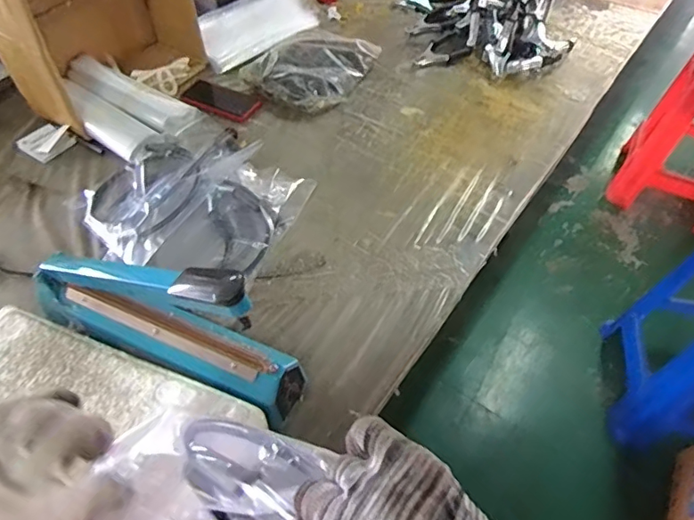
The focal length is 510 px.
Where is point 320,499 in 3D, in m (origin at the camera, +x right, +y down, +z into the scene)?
(-0.012, 0.107, 0.230)

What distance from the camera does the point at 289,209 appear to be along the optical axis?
87.7 centimetres

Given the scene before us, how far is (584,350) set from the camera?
1.598 metres

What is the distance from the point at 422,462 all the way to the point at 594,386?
147.7cm

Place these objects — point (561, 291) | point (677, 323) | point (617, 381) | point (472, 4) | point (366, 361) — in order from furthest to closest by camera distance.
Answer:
point (561, 291) > point (617, 381) > point (677, 323) > point (472, 4) > point (366, 361)

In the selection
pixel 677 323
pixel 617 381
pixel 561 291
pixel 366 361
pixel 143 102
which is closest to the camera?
pixel 366 361

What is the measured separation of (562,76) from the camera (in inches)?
46.65

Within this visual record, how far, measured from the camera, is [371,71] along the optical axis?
1.167 metres

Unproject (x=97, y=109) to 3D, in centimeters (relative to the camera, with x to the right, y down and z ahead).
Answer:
(-47.8, -28.8, 98.4)

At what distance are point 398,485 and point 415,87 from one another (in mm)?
1056

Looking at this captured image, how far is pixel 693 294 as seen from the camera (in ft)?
4.556

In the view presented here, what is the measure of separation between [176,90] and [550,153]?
2.597 ft

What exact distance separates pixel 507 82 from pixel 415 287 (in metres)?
0.622

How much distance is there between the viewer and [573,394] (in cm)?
149.0

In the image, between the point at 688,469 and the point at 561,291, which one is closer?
the point at 688,469

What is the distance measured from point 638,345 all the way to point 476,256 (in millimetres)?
847

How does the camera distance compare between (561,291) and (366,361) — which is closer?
(366,361)

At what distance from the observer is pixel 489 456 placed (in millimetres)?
1416

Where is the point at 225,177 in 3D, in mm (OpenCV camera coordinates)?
(-205, -139, 870)

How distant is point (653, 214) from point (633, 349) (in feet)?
2.678

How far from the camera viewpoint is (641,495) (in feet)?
4.409

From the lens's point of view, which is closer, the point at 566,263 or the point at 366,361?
the point at 366,361

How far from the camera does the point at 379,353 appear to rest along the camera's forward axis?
2.393 ft
